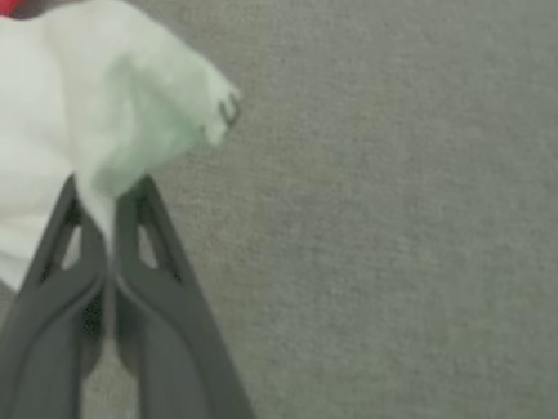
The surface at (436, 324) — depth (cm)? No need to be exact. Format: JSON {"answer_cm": 21}
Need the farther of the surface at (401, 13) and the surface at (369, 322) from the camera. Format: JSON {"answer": "surface at (401, 13)"}
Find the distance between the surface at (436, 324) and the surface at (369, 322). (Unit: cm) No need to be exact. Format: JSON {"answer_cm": 2}
